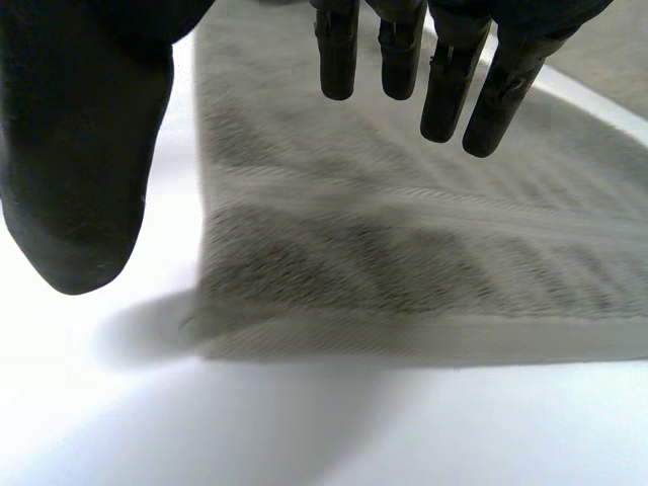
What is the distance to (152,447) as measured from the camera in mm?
119

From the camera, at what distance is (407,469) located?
13.1cm

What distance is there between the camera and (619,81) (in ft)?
2.06

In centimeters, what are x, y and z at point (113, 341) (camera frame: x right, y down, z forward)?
(-7.0, 3.5, 13.5)

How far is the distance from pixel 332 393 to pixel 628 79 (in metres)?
0.74

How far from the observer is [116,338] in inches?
5.35

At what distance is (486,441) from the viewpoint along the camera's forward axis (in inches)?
5.59

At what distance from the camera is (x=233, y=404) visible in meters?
0.13

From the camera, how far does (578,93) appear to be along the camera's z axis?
62.7 centimetres

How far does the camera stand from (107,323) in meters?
0.14

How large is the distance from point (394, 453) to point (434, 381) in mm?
32

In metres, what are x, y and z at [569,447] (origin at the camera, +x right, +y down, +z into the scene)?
(0.094, 0.078, 0.149)

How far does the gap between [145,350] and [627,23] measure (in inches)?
31.55

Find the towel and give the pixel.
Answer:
(406, 252)
